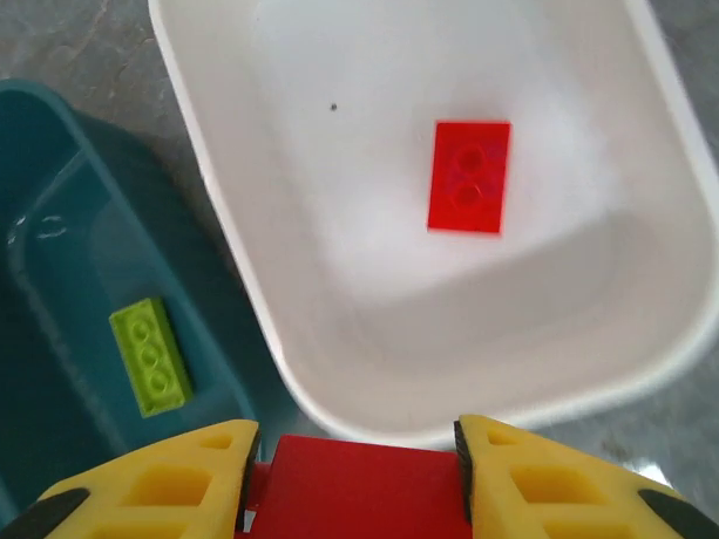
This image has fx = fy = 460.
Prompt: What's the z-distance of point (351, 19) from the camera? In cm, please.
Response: Roughly 22.7 cm

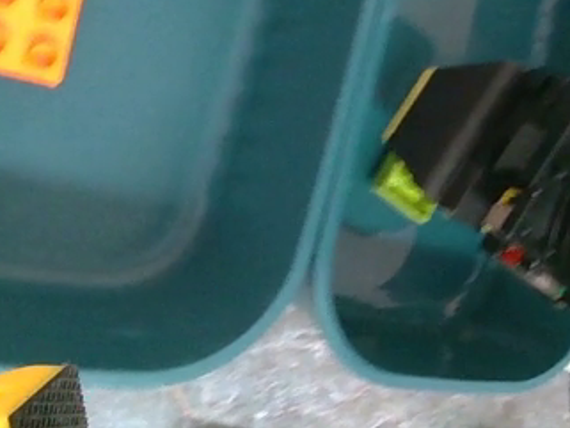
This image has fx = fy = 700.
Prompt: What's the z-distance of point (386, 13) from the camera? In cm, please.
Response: Roughly 23.1 cm

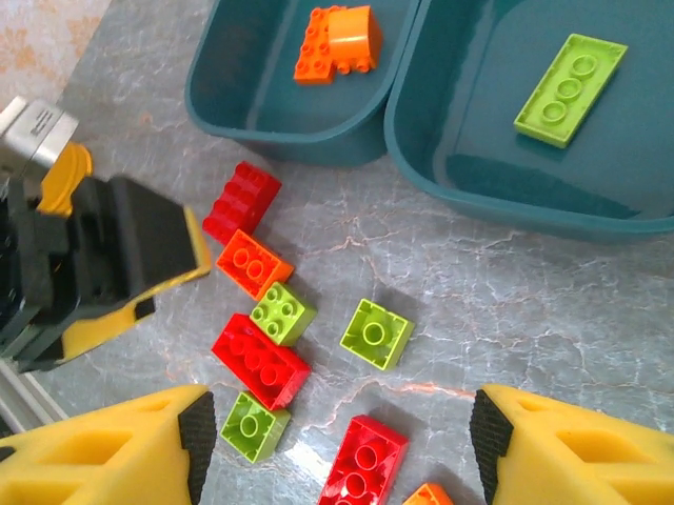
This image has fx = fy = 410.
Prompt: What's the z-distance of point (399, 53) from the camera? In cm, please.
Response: Roughly 22.9 cm

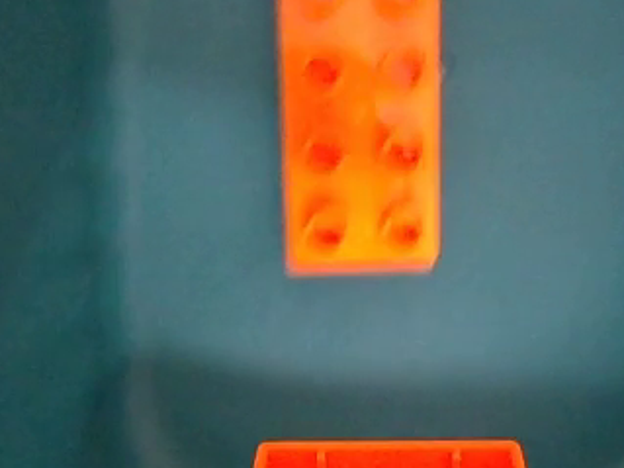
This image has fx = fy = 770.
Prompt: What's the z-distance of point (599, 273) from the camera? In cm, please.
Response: Roughly 17.5 cm

